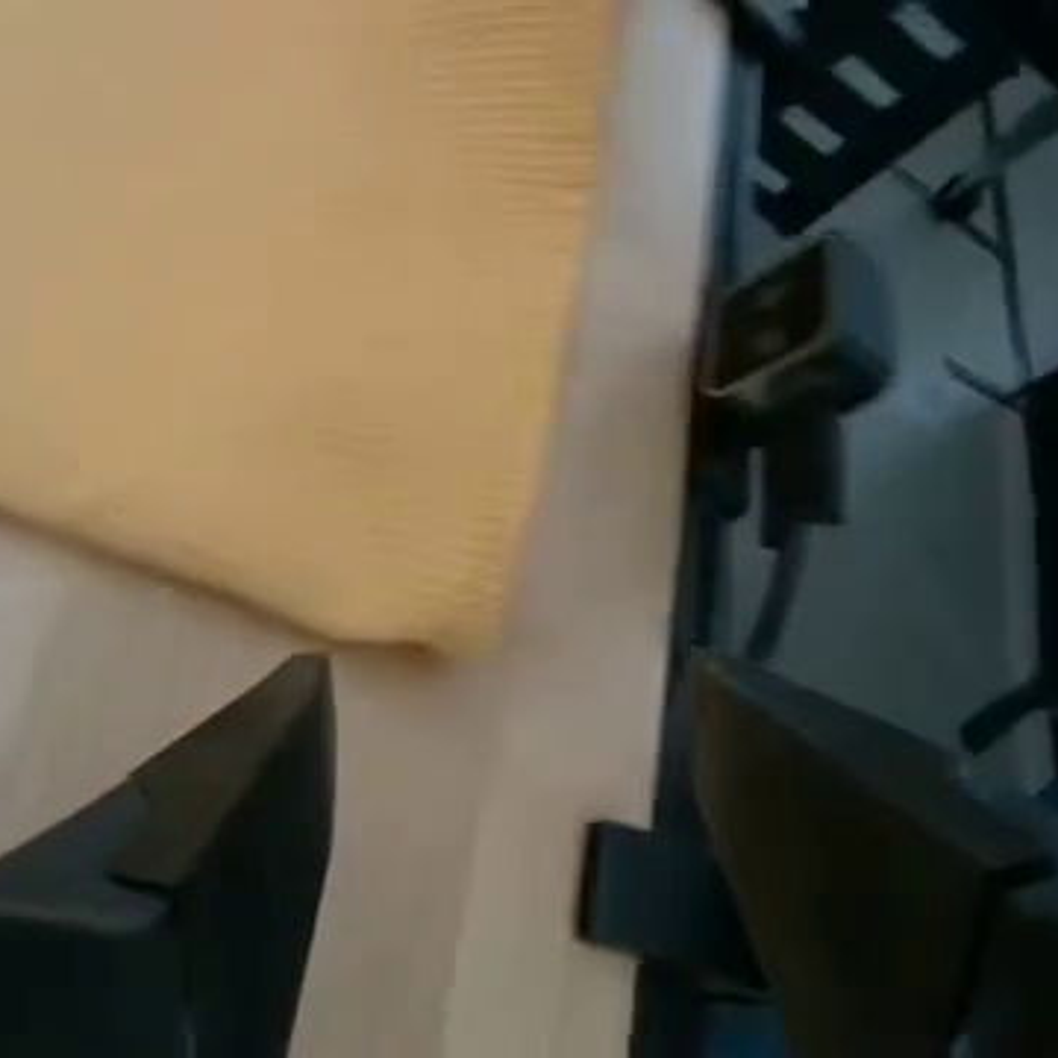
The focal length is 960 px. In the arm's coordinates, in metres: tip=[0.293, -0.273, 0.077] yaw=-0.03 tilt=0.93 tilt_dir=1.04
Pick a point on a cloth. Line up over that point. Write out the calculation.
Cloth: at (130, 254)
Where the gripper would land: (228, 803)
Gap right in the picture ≈ -0.031 m
Gap up in the picture ≈ 0.113 m
Picture right, in the arm's axes = (cos(yaw), sin(yaw)) = (cos(-0.03), sin(-0.03)) = (1.000, -0.030)
Picture up, in the arm's axes = (-sin(yaw), cos(yaw)) = (0.030, 1.000)
Move = gap right × picture right + gap up × picture up = -0.031 × (1.000, -0.030) + 0.113 × (0.030, 1.000) = (-0.028, 0.114) m
Target = tip + move = (0.293, -0.273) + (-0.028, 0.114) = (0.265, -0.159) m
Length of the move = √((-0.028)² + 0.114²) = 0.117 m
Already lined up (within 0.02 m)? 0.117 ≥ 0.02, so no
